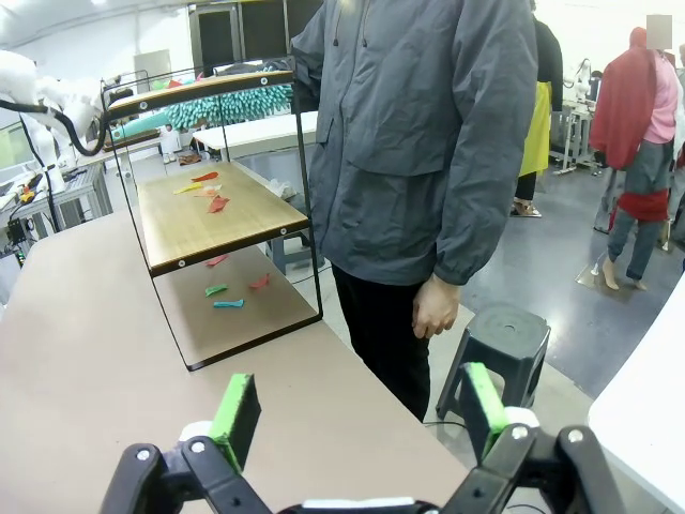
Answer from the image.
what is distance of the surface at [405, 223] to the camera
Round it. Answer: About 63 centimetres.
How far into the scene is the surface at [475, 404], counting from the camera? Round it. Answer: About 11 centimetres.
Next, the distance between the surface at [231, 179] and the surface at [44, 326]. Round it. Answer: About 46 centimetres.
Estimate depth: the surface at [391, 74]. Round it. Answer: About 53 centimetres.
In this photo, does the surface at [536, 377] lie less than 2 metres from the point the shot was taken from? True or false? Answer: True.
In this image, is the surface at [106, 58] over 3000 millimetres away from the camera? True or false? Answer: True.
